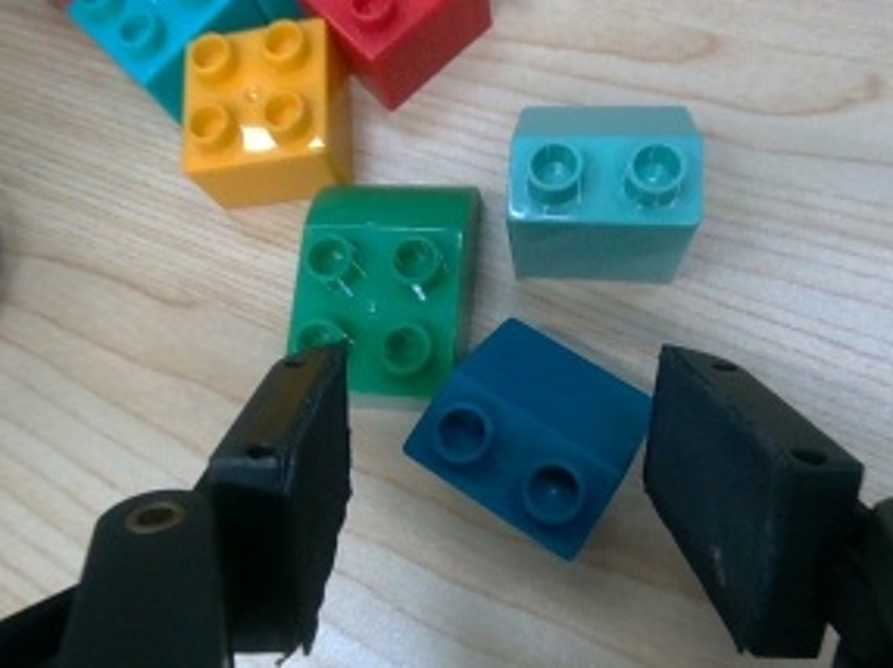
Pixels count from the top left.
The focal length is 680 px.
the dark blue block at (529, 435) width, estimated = 3.1 cm
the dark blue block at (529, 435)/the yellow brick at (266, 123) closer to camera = the dark blue block
